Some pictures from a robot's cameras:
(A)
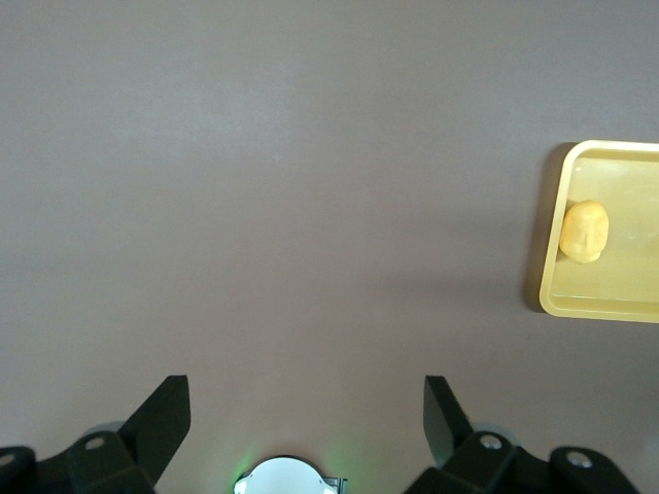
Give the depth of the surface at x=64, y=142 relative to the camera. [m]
0.618 metres
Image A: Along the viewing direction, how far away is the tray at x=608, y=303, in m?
0.610 metres
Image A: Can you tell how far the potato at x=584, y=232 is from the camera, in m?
0.548 metres
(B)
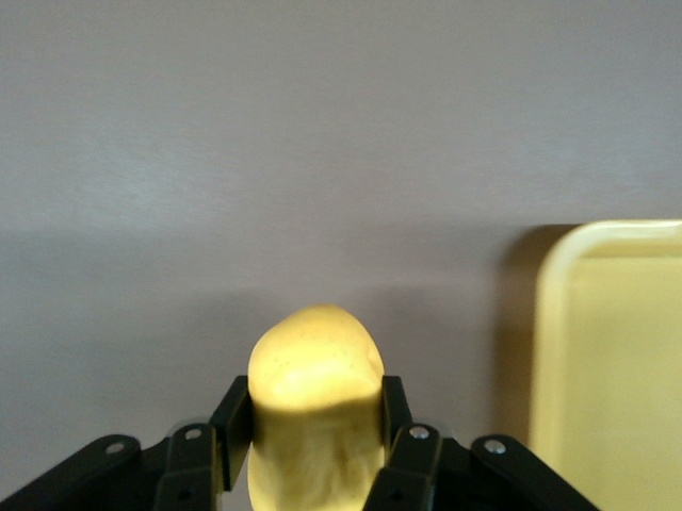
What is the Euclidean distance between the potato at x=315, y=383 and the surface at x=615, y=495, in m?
0.240 metres
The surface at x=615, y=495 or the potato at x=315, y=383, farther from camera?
the surface at x=615, y=495
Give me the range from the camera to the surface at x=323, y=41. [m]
0.236 metres
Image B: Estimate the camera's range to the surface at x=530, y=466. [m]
0.099 metres
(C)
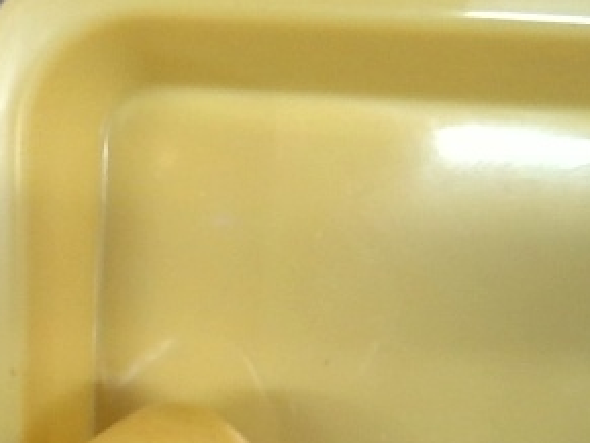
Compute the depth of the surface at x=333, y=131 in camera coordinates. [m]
0.187 metres
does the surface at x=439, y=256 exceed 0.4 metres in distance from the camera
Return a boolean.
false
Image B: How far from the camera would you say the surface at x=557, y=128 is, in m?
0.238 metres
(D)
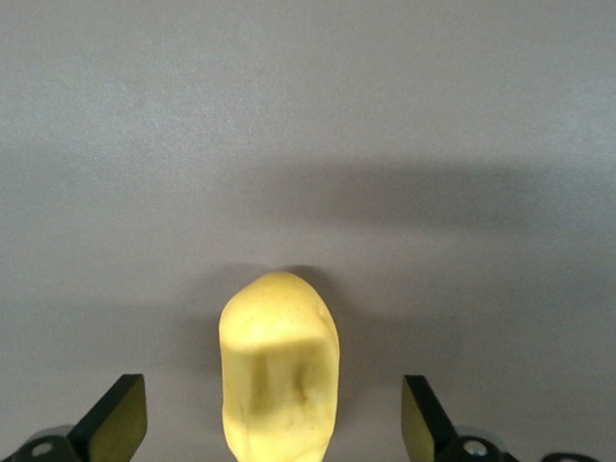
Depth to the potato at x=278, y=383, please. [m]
0.169 metres
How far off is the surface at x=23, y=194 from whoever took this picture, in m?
0.211 metres
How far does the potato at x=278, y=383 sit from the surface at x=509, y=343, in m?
0.118 metres
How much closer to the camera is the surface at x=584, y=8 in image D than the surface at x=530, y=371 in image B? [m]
0.056 metres
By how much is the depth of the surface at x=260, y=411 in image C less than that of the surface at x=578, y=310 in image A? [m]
0.408 metres
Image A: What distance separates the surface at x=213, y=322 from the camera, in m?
0.662 metres
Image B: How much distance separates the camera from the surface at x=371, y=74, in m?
0.237 metres
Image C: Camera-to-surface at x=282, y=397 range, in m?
0.188 metres
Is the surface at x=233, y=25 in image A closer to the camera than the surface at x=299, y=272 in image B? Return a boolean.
false
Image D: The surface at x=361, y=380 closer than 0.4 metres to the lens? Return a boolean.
true
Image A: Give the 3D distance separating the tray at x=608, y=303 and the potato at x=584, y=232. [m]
0.145 metres
